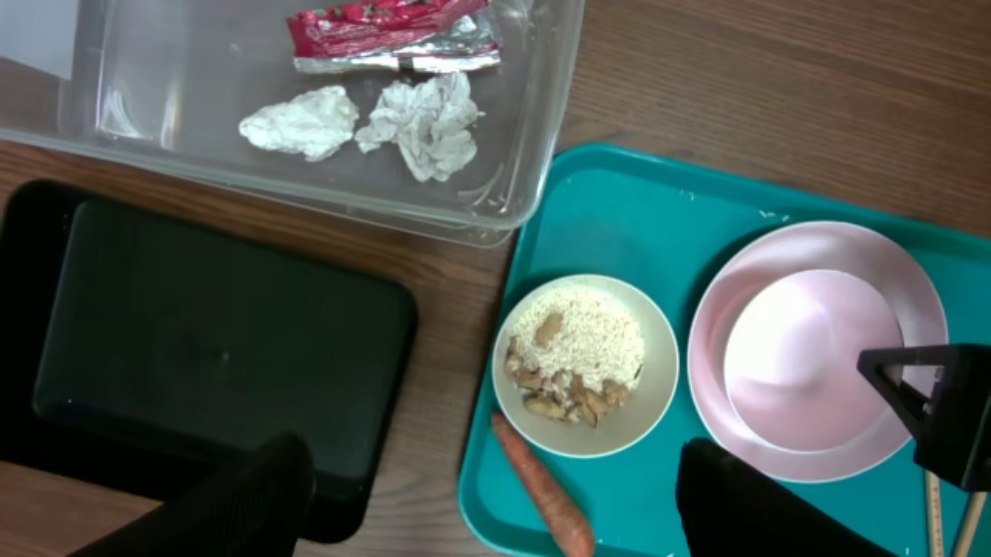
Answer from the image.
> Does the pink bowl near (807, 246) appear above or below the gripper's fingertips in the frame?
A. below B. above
B
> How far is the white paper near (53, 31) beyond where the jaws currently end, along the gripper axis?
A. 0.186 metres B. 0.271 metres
B
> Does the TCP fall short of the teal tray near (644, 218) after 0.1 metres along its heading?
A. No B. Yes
B
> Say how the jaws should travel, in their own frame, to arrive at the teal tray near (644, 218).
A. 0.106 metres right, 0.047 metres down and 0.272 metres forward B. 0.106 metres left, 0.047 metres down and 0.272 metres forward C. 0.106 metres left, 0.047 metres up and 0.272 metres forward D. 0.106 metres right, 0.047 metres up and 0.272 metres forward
A
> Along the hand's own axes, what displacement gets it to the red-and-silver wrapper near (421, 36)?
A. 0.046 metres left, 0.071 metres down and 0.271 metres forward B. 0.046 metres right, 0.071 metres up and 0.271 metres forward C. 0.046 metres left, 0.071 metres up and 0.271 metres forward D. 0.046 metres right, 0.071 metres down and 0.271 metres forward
C
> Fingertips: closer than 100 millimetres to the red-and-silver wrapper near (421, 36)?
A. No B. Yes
A
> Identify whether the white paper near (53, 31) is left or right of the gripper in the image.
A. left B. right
A
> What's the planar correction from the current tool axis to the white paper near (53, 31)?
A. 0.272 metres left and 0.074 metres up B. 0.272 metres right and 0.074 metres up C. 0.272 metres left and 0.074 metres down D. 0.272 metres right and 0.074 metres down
A
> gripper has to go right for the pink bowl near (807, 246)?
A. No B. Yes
B
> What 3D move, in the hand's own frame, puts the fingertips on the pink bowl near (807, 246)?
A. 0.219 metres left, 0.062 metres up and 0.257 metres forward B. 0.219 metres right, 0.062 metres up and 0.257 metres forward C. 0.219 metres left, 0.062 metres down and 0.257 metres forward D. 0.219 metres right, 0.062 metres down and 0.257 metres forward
D
